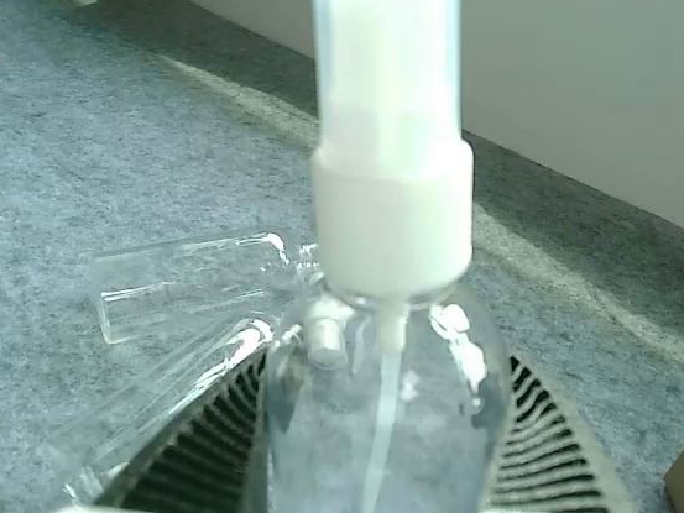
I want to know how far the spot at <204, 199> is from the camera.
approx. 0.354 m
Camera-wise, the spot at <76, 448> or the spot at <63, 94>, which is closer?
the spot at <76, 448>
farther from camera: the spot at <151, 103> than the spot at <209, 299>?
yes
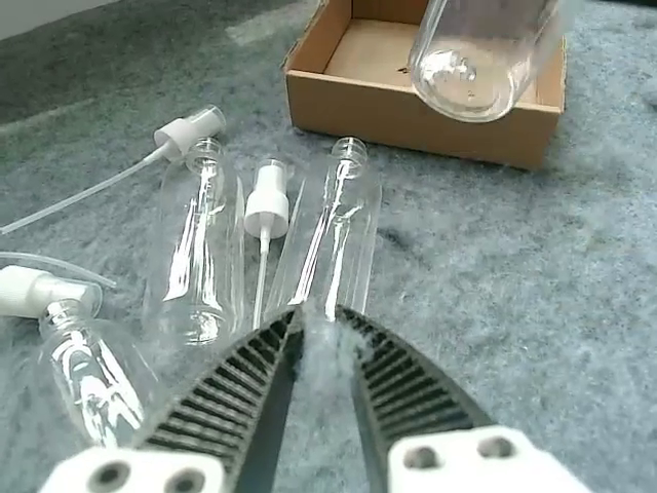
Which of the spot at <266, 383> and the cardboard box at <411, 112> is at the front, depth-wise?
the spot at <266, 383>
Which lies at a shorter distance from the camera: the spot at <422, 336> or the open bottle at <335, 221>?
the spot at <422, 336>
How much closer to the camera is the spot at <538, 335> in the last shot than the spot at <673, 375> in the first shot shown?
0.084 m
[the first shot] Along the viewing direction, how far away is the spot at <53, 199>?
approx. 0.333 m
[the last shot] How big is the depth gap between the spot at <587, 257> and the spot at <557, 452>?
approx. 0.055 m
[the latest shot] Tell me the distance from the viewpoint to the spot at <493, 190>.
approx. 0.264 m
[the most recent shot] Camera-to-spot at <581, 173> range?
approx. 0.271 m
